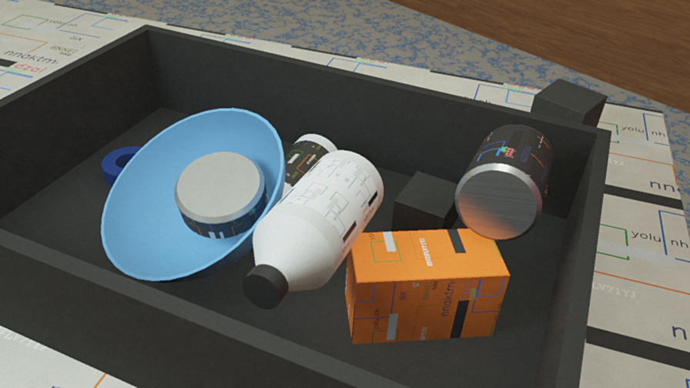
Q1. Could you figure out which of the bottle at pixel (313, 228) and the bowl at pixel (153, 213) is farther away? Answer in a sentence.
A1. That would be the bowl.

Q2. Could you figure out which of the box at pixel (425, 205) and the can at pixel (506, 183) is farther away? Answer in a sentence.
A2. That would be the box.

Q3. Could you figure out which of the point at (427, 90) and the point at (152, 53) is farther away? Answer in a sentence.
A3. That would be the point at (152, 53).

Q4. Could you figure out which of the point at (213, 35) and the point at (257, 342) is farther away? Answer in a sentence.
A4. That would be the point at (213, 35).

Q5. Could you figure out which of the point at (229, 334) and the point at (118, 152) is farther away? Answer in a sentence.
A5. That would be the point at (118, 152).

